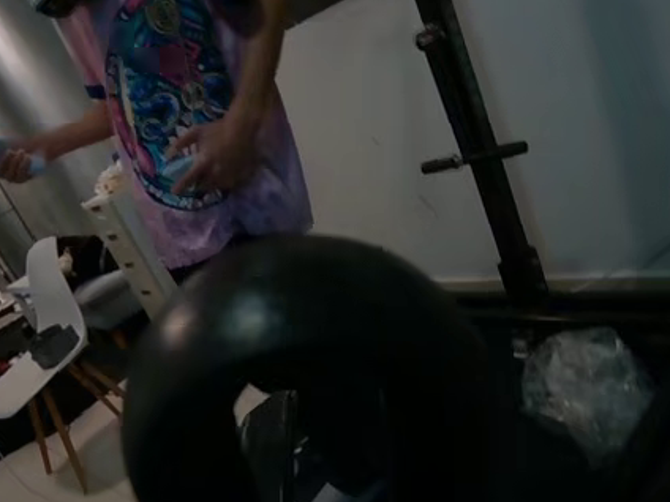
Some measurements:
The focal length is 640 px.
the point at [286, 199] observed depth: 1078 millimetres
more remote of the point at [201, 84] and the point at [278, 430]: The point at [201, 84]
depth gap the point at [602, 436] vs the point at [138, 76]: 320 millimetres
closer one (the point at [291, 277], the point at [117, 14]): The point at [291, 277]
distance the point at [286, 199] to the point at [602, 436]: 801 millimetres
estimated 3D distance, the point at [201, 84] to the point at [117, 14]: 165 millimetres
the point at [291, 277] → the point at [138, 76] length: 1004 millimetres
